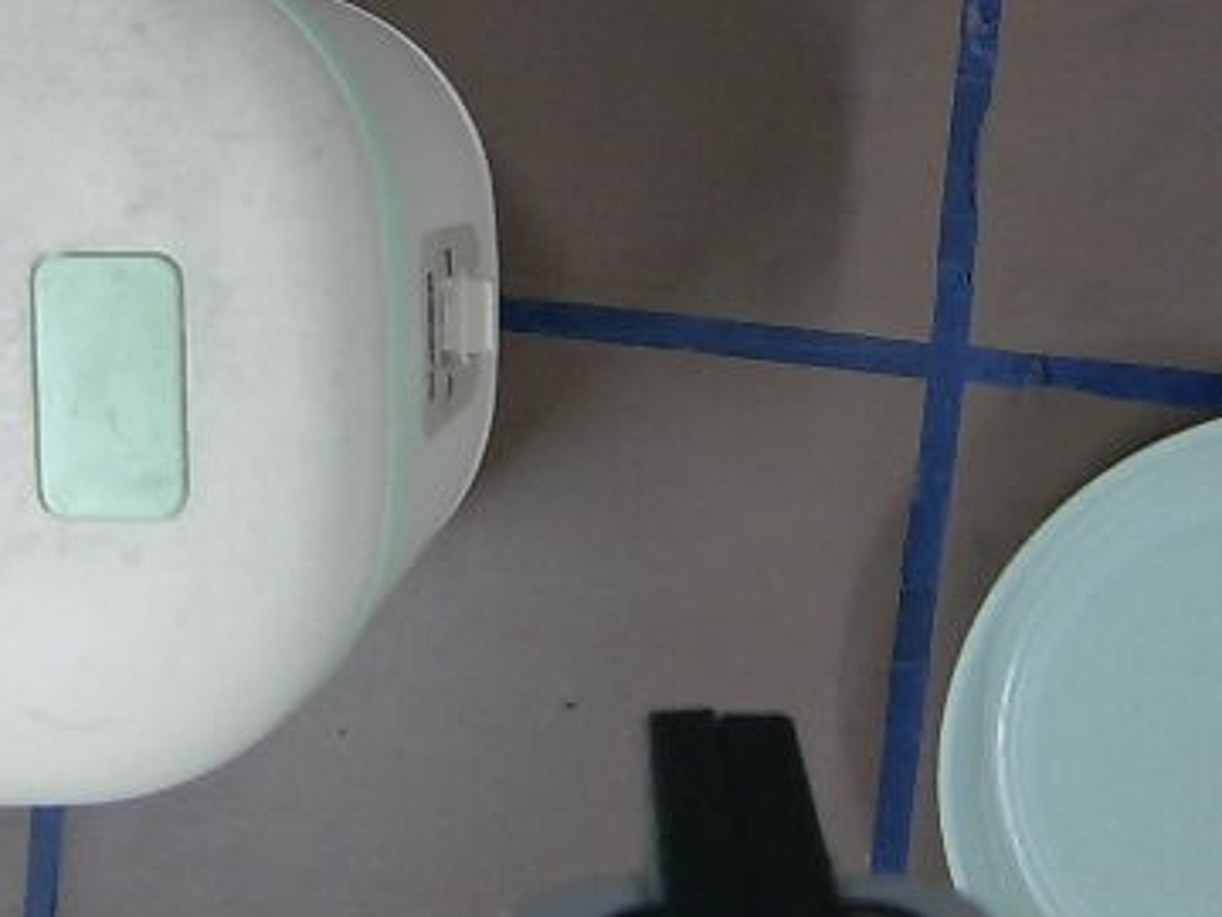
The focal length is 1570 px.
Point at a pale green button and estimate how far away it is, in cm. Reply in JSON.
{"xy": [106, 307], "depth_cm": 26.1}
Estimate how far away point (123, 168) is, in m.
0.260
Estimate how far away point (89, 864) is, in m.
0.472
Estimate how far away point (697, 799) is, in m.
0.140
